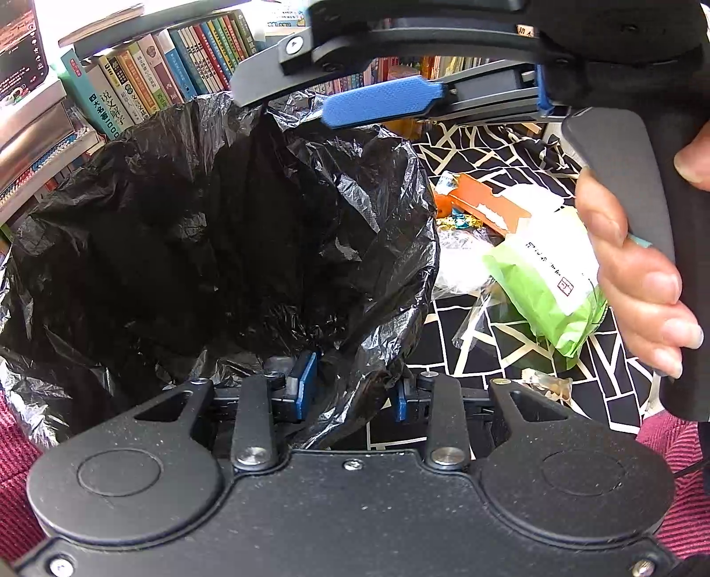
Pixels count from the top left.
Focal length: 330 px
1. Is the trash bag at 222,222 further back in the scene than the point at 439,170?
Nope.
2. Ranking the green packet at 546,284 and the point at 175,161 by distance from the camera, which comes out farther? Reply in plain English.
Of the green packet at 546,284 and the point at 175,161, the more distant from the viewpoint is the green packet at 546,284.
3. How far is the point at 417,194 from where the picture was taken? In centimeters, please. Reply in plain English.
Measured from the camera, the point at 417,194 is 15.1 centimeters away.
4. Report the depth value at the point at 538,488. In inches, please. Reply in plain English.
The point at 538,488 is at a depth of 1.8 inches.
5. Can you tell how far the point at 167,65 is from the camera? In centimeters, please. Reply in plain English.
The z-distance from the camera to the point at 167,65 is 25.5 centimeters.
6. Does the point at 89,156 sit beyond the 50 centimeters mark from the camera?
Nope.
